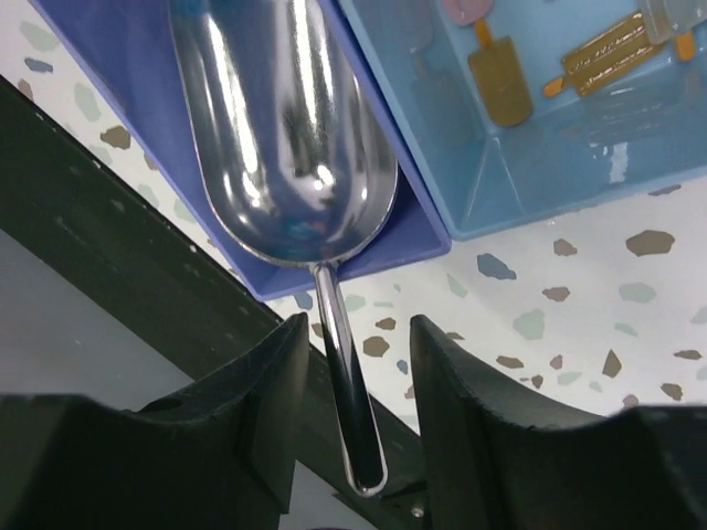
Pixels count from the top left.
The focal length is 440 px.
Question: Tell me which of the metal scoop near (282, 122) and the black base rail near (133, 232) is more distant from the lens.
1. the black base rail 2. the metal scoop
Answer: 1.

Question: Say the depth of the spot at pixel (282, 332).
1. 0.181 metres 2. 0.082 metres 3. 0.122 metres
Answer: 3.

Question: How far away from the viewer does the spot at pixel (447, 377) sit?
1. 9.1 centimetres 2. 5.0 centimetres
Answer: 1.

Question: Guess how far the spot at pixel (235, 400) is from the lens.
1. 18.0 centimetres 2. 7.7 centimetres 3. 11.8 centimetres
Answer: 2.

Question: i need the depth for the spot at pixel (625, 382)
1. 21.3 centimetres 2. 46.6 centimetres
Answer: 1.

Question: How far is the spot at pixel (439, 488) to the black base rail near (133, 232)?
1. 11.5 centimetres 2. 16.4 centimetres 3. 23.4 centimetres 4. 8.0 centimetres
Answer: 3.

